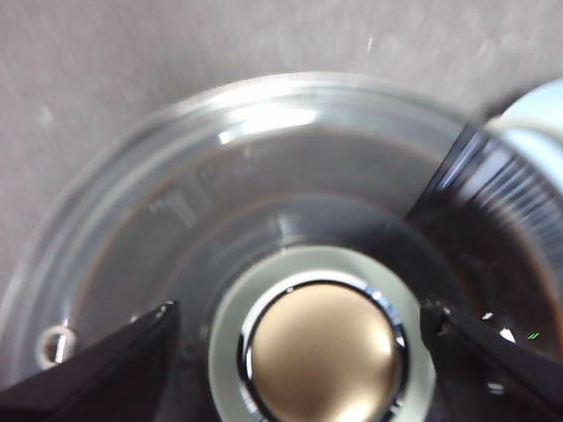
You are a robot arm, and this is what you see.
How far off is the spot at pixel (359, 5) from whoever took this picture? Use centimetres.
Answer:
Roughly 37.4 cm.
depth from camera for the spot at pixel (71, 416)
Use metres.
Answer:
Roughly 0.081 m.
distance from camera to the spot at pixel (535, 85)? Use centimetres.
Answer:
Roughly 34.0 cm.
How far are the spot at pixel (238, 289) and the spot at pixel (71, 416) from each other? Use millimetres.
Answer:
Roughly 58 mm.
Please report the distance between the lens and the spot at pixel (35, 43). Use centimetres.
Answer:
Roughly 38.9 cm.
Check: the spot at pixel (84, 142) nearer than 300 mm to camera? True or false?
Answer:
False.
